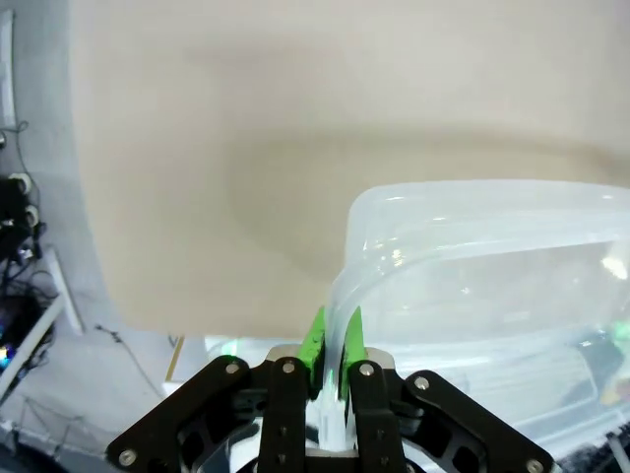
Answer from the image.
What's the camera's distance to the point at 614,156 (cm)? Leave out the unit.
25.7
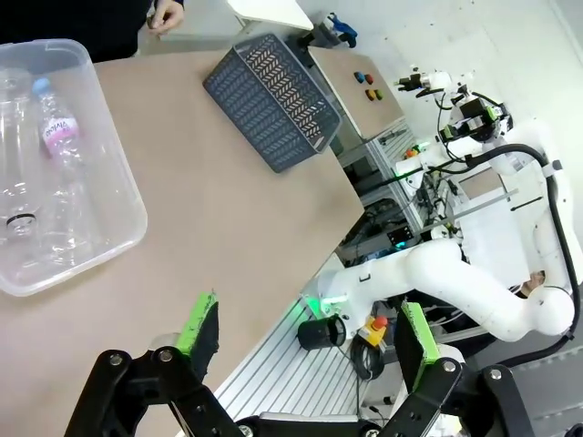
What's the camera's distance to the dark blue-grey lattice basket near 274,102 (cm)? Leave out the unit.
63.7
